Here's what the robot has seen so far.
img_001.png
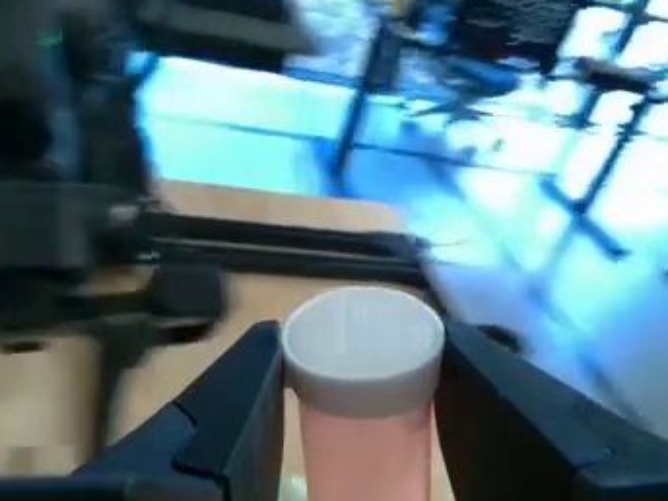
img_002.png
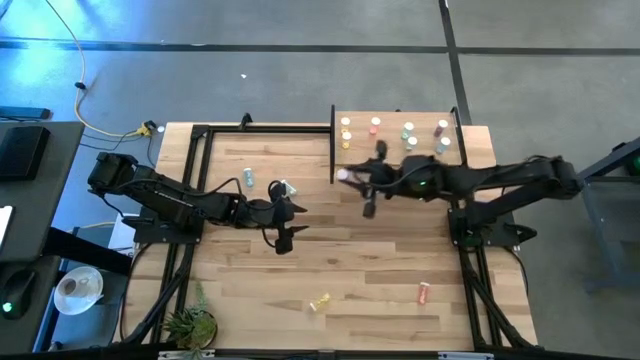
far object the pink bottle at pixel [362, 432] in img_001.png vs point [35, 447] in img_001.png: point [35, 447] in img_001.png
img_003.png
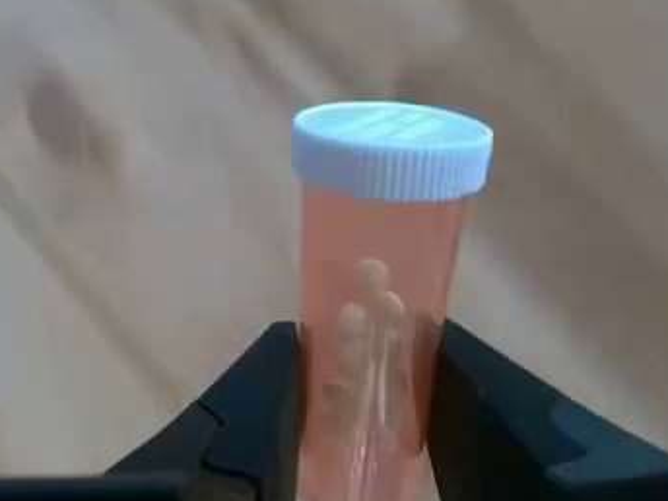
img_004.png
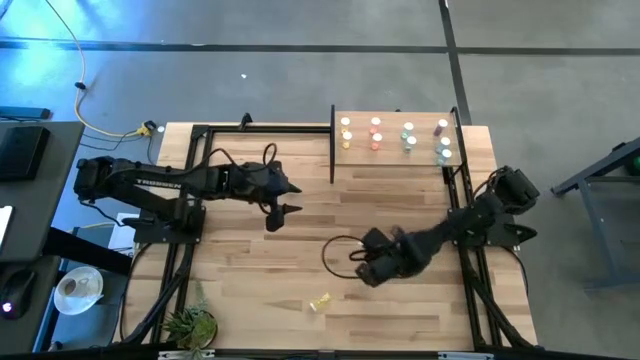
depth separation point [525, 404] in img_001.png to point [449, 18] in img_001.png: 2.11 meters
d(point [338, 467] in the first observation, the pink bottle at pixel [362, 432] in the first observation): 0.01 meters
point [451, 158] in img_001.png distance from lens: 3.43 meters
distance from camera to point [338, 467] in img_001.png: 0.11 meters
